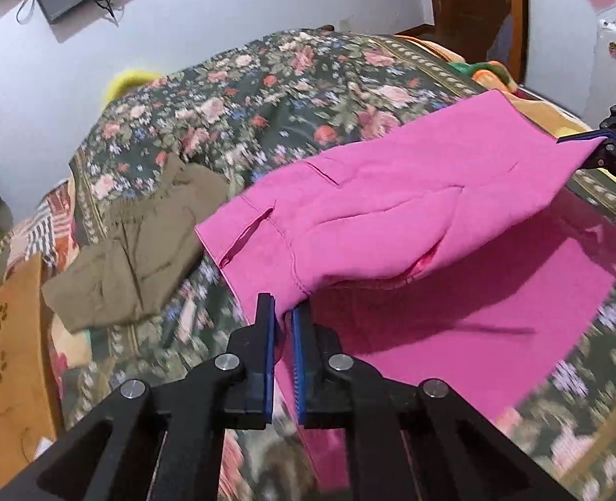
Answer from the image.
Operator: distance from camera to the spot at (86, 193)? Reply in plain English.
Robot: Somewhere near 468 mm.
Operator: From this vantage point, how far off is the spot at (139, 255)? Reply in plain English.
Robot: 391 mm, roughly.
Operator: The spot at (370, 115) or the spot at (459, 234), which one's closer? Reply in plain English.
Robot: Should be the spot at (459, 234).
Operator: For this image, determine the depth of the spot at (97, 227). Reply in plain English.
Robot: Estimated at 431 mm.
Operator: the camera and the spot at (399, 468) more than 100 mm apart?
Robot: No
